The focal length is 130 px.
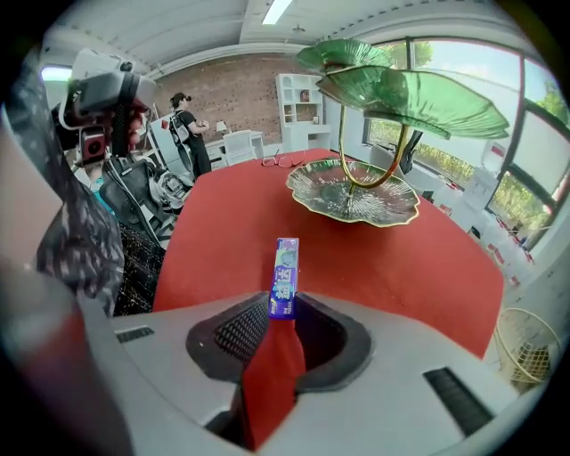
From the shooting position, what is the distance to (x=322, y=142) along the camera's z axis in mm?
3057

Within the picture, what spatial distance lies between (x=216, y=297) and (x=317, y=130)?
3448mm

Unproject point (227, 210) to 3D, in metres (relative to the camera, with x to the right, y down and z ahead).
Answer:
(-0.126, -0.036, 0.286)

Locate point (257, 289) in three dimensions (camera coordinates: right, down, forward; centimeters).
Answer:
(-3.2, 7.6, 15.4)

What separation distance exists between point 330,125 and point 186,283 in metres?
4.018

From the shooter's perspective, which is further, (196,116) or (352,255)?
(196,116)

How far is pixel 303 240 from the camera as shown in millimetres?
204

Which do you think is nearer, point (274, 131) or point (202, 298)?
point (202, 298)

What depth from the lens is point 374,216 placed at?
7.09 inches

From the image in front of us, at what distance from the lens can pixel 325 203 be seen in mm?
226

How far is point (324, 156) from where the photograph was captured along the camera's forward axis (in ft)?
1.668

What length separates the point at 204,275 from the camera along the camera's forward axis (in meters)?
0.173

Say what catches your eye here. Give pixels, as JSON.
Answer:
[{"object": "purple candy pack", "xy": [286, 276]}]

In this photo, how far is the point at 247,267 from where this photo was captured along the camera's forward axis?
0.584 ft

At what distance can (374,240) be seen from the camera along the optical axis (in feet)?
0.609

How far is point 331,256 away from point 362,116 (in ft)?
11.547

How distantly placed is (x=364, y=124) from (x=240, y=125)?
9.181ft

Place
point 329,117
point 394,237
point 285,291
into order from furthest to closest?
1. point 329,117
2. point 394,237
3. point 285,291
